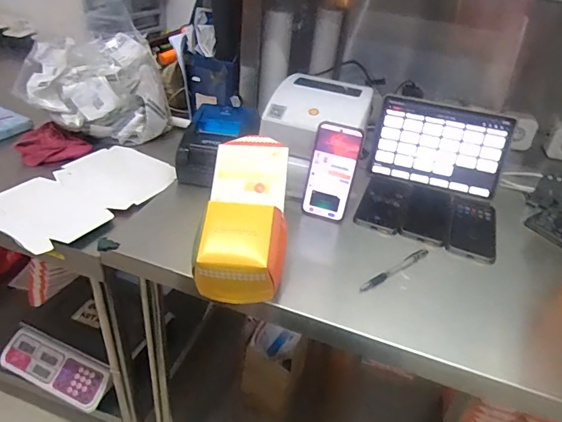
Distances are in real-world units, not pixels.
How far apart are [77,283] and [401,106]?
100.1 centimetres

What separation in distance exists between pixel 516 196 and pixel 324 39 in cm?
57.2

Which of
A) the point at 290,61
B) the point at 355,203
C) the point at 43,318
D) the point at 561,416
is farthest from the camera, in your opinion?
the point at 43,318

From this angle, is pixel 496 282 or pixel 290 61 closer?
pixel 496 282

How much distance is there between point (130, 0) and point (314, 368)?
1165 millimetres

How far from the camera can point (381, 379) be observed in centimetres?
125.2

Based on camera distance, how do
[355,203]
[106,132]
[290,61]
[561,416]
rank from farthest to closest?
[290,61], [106,132], [355,203], [561,416]

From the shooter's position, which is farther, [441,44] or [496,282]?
[441,44]

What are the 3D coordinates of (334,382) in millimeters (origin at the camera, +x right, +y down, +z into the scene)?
(163, 526, 1300)

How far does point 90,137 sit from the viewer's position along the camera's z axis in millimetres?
899

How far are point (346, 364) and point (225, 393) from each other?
1.259 feet

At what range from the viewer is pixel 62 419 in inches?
47.60

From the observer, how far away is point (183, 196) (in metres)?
0.80

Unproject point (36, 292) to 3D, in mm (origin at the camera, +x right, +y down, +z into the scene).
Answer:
(-754, 252, 1307)

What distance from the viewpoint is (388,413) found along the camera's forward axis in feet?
3.91

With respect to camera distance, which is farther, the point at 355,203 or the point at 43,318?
the point at 43,318

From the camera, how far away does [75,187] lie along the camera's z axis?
2.734 feet

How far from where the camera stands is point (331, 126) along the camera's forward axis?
2.264 ft

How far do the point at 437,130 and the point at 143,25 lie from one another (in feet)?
2.79

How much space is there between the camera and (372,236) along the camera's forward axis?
0.73 metres

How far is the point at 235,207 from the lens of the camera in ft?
1.85

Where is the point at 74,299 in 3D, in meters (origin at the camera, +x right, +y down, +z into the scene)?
(-0.581, 0.248, 1.193)

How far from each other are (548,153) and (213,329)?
1039 mm
